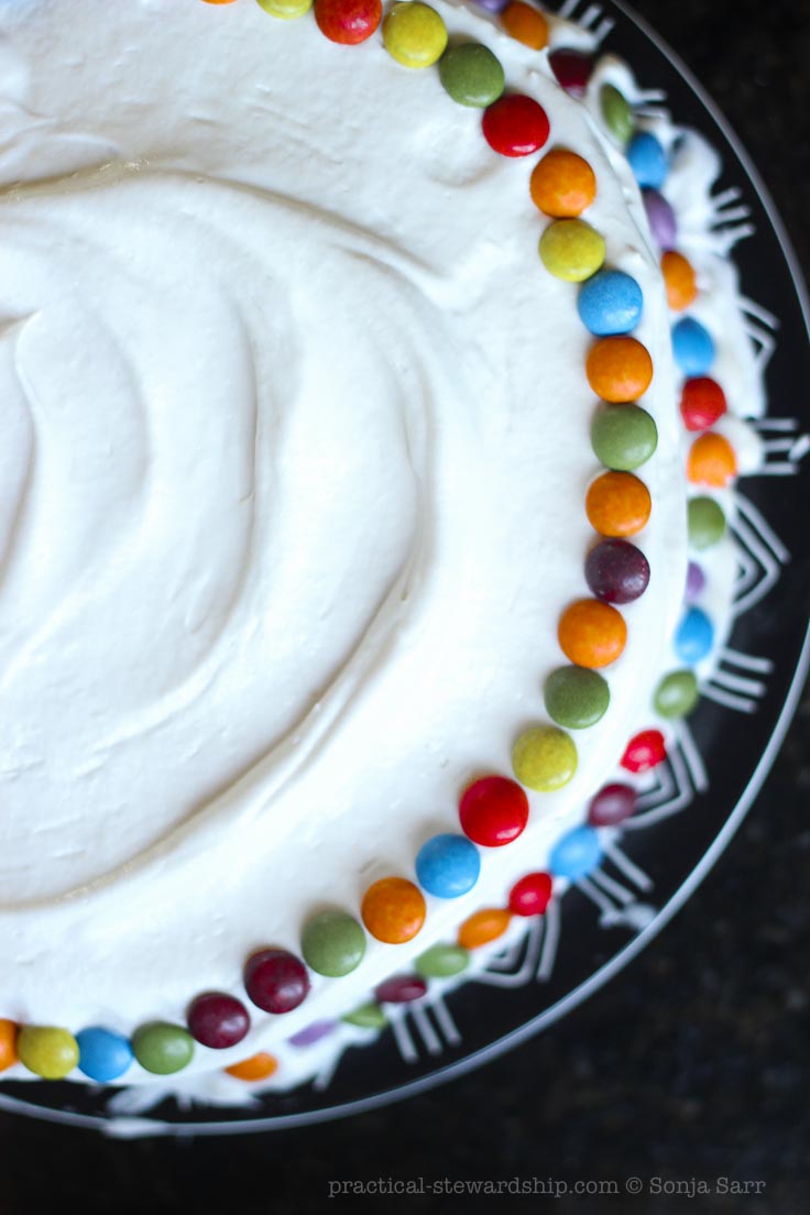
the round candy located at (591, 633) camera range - 34.6cm.
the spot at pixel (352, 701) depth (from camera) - 34.7cm.
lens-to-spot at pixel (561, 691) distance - 34.7cm.
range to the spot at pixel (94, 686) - 35.7cm.
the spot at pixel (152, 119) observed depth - 35.3cm.
